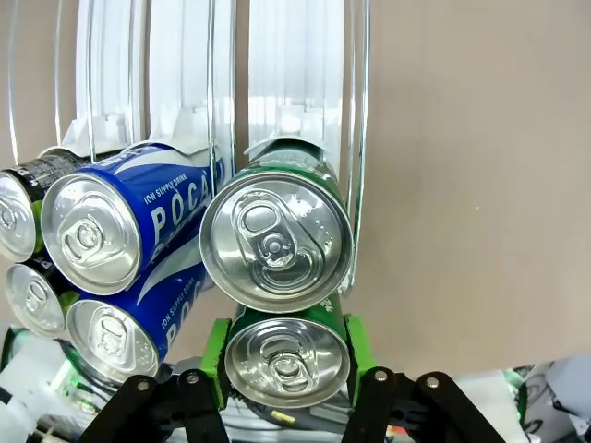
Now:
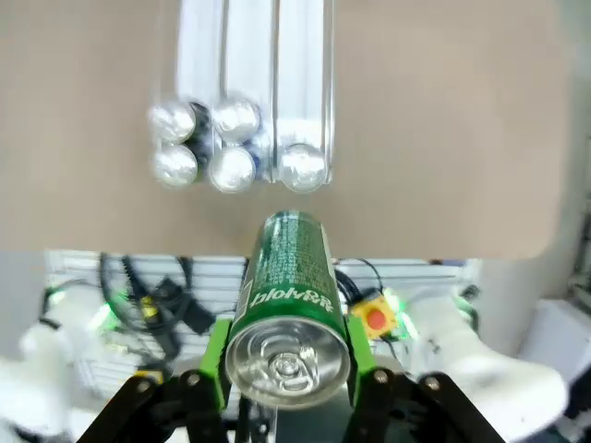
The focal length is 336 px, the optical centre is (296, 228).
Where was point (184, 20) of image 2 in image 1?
out of view
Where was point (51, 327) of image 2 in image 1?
[3, 398]
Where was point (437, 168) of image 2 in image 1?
[536, 244]
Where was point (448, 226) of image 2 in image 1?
[530, 327]
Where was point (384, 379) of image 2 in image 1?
on the gripper
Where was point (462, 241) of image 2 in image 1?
[543, 343]
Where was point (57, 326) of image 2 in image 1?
[10, 396]
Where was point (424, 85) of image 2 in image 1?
[535, 94]
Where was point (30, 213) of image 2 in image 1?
out of view
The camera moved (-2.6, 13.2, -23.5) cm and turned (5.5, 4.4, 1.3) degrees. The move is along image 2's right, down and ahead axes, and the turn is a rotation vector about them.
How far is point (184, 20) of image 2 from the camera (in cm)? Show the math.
Same point in image 1: out of view, so can't triangulate
Depth by eye ≈ 41.7 cm
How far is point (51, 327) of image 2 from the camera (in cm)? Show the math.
Same point in image 1: (3, 398)
Lens distortion: too large to triangulate
Depth by eye ≈ 51.4 cm
